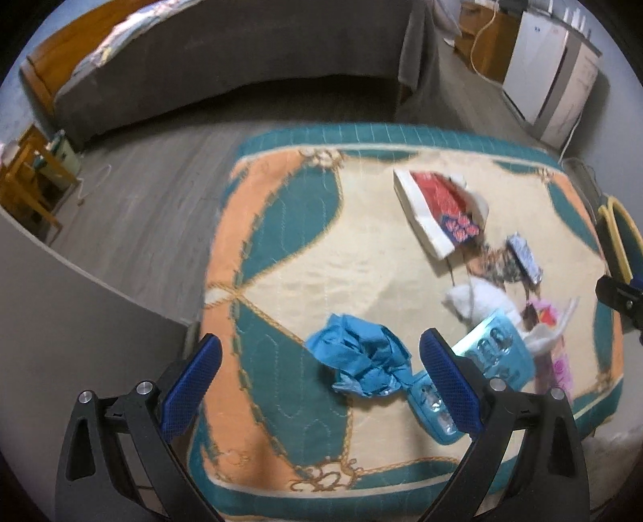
(1) Could you estimate how much farther the point at (146,152) is from the camera than the point at (437,216)? No need to be exact. Use a full sentence.
Solution: Subtracting the depth of the point at (437,216) from that of the point at (146,152) gives 19 inches.
(2) Pick the farther one: the point at (366,164) or the point at (412,115). Use a full sentence.
Solution: Looking at the point at (366,164) and the point at (412,115), the one further back is the point at (412,115).
(3) How far away does the point at (429,214) sit from the point where this was shot? No need to be exact. Use a full sentence.
Solution: The point at (429,214) has a depth from the camera of 8 inches.
(4) Please report the distance between the lens and the point at (265,401). No need to be exact. Use a full sentence.
Solution: The point at (265,401) sits 6 inches from the camera.
